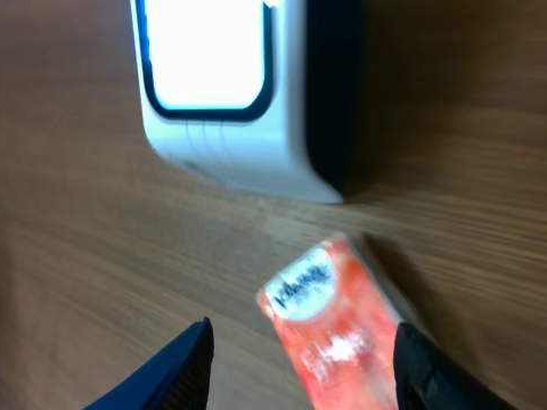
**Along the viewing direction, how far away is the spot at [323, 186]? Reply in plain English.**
The spot at [323, 186] has a depth from the camera of 154 mm.

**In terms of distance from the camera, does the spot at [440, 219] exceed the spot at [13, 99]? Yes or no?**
No.

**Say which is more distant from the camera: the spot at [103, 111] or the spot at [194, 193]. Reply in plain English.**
Measured from the camera, the farther of the spot at [103, 111] and the spot at [194, 193] is the spot at [103, 111].

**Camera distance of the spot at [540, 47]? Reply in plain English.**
The spot at [540, 47] appears at a camera distance of 139 mm.

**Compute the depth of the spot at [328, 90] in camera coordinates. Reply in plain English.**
Measured from the camera, the spot at [328, 90] is 147 mm away.

